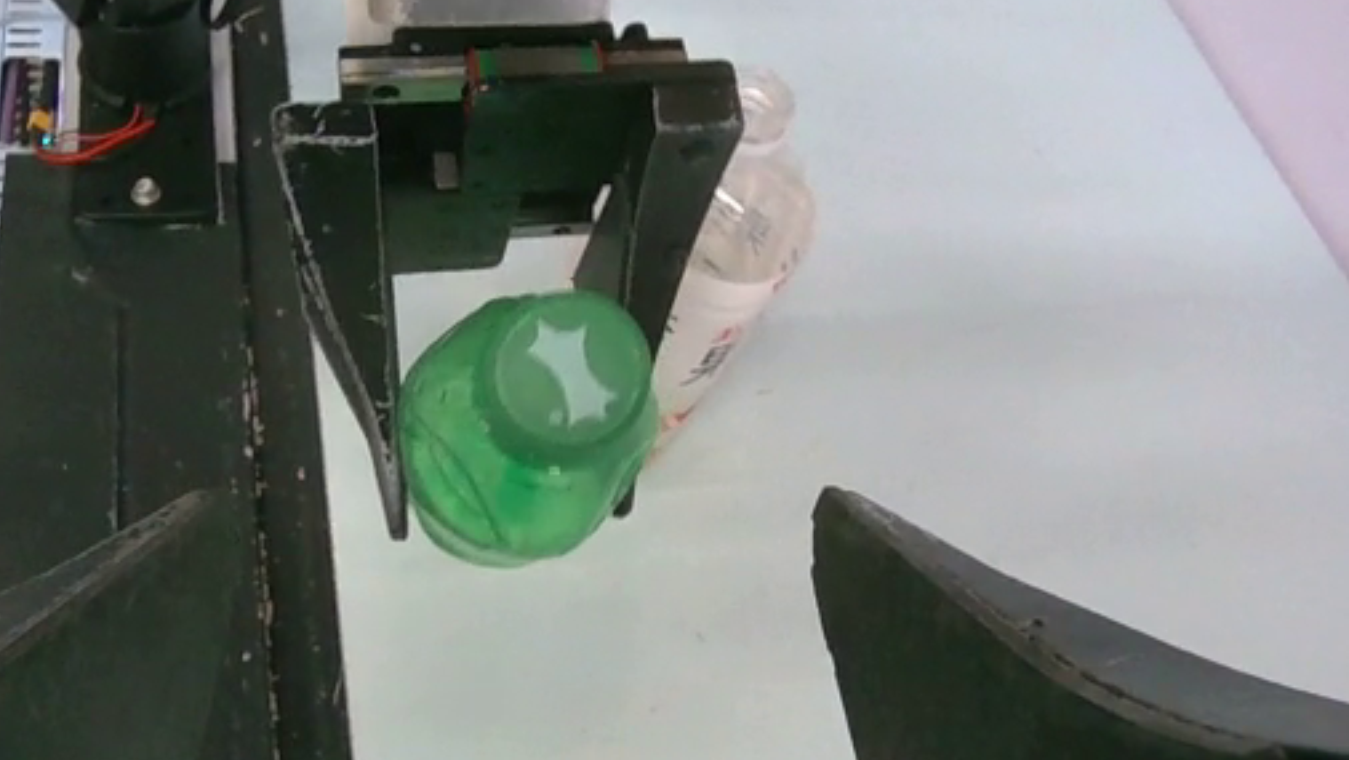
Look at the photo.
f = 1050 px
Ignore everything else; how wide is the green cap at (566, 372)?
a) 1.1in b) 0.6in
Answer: a
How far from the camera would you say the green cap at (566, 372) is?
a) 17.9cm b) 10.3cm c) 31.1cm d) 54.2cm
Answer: a
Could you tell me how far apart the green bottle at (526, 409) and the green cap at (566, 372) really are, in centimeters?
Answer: 0.9cm
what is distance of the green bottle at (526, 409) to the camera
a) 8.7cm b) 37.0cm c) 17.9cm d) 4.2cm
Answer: c
